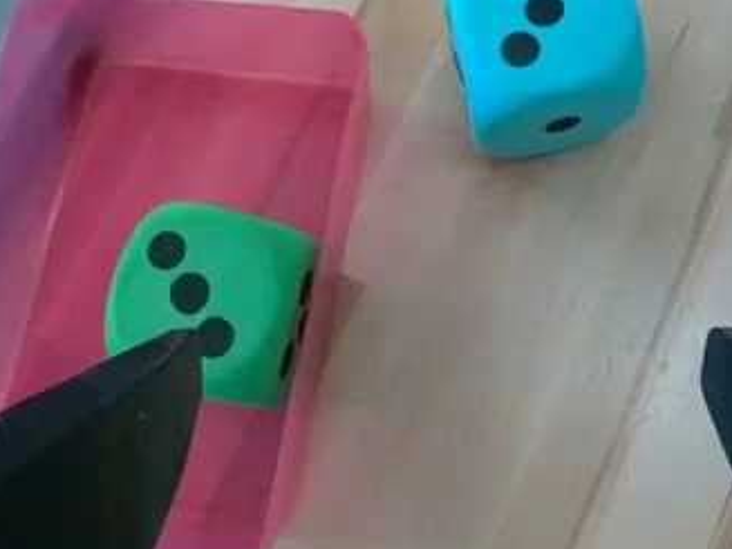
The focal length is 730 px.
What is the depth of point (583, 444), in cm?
34.5
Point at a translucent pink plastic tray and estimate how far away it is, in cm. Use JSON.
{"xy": [169, 99], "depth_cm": 41.7}
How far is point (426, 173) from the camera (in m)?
0.388
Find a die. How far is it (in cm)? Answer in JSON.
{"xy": [542, 7], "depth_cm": 31.5}
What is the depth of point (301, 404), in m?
0.333
